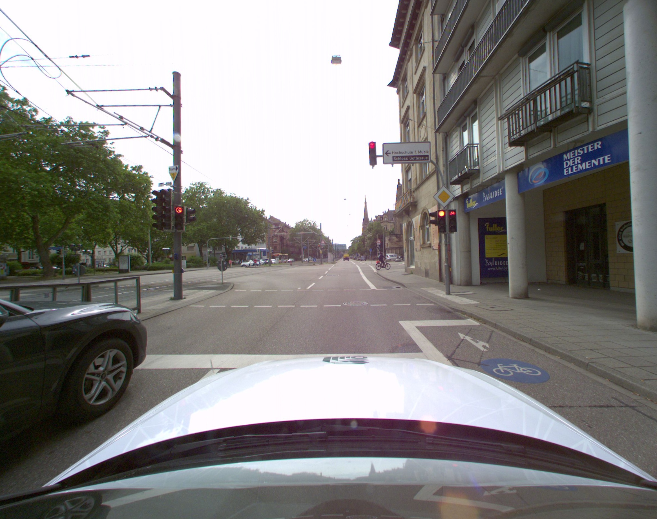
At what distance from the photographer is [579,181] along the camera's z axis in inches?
384

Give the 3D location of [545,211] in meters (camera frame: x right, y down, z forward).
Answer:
(9.55, -2.08, 11.53)

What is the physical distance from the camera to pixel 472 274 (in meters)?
11.9

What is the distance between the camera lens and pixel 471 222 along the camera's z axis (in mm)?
11898

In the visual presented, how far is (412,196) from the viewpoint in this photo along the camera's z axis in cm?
1723

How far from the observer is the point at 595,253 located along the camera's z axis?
1012 cm

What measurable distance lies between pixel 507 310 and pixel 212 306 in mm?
7984

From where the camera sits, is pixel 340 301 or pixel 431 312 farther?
pixel 340 301

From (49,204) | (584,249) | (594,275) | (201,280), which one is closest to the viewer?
(594,275)

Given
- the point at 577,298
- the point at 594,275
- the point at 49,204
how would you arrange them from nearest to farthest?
1. the point at 577,298
2. the point at 594,275
3. the point at 49,204

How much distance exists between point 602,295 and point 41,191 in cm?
3824

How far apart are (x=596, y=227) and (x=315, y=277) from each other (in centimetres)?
1491

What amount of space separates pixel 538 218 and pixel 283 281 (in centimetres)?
1369

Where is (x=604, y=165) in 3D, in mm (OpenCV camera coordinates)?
(5946, -1991, 5572)

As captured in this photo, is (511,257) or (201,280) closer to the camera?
(511,257)

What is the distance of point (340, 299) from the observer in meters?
9.51

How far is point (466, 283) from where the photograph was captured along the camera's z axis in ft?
38.6

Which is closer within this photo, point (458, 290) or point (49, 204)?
point (458, 290)

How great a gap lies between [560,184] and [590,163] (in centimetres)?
615

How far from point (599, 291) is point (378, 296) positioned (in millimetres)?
7047

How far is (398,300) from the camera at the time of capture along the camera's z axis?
8.81 m

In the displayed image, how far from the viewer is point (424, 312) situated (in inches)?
271

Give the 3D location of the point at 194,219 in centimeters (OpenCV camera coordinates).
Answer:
(-477, -139, 996)
